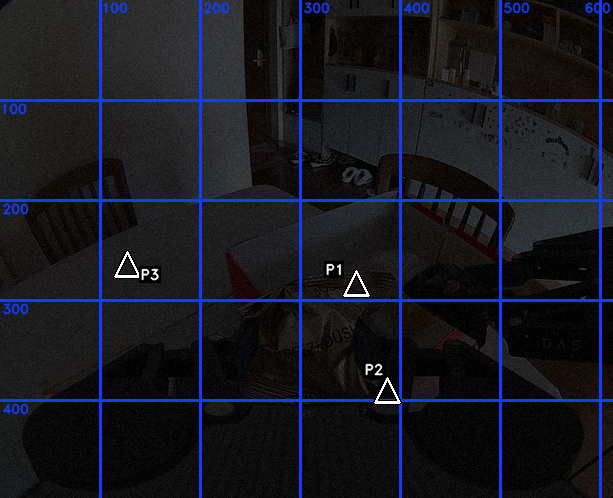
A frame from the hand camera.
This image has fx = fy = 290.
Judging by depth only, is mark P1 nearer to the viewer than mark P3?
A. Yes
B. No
A
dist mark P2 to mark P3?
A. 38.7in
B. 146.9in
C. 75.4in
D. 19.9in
D
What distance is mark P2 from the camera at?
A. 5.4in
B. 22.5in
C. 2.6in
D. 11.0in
C
